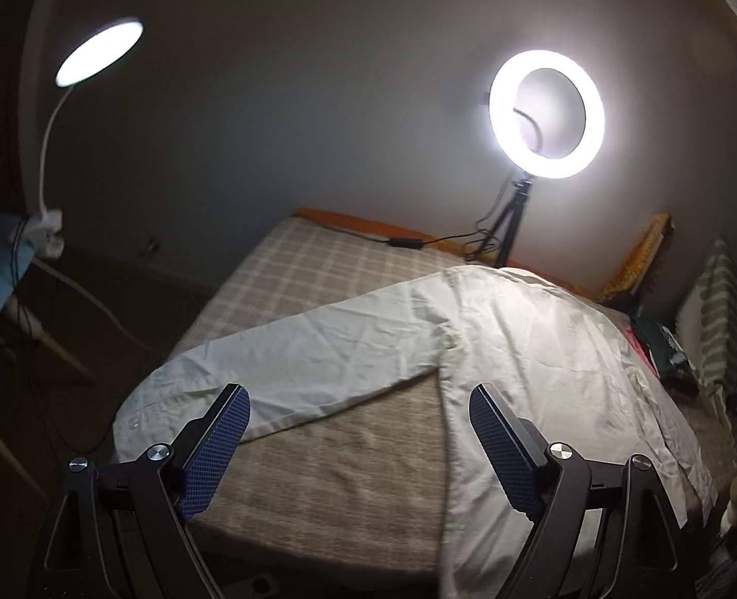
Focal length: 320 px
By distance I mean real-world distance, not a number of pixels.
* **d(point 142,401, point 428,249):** 56.0 centimeters
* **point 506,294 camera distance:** 52.5 centimeters
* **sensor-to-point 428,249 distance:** 63.1 centimeters
